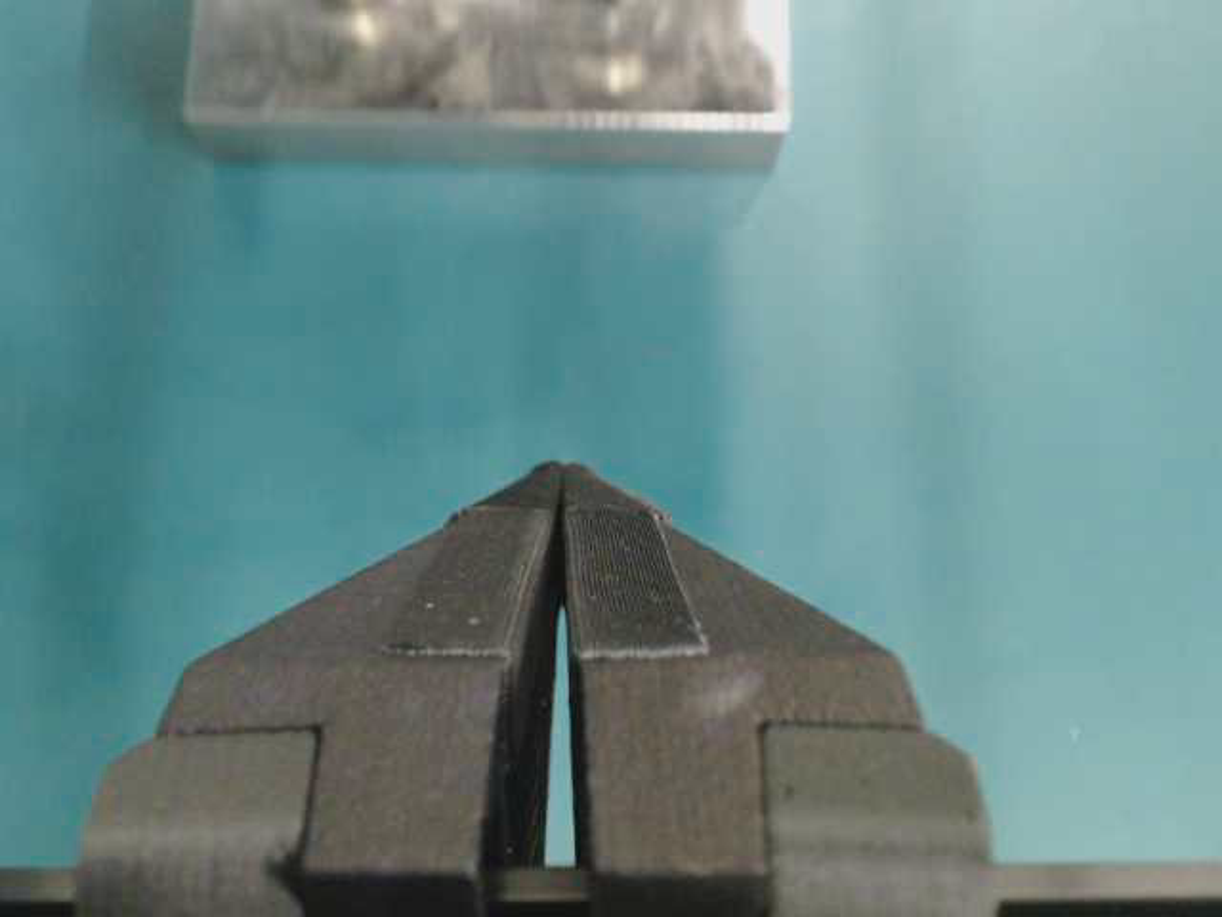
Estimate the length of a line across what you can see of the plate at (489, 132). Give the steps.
Real size ≈ 15.2 cm
Edge pixels: (184, 84), (789, 84)
Apparent size = 789 - 184 = 605 px
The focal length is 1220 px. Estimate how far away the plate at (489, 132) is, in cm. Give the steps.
Depth = focal length · real size / apparent size = 1220 · 15.2 / 605 = 30.7 cm
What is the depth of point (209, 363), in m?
0.312
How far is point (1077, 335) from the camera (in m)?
0.313
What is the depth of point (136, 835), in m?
0.071
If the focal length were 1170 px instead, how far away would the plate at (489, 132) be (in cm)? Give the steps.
Depth = focal length · real size / apparent size = 1170 · 15.2 / 605 = 29.4 cm
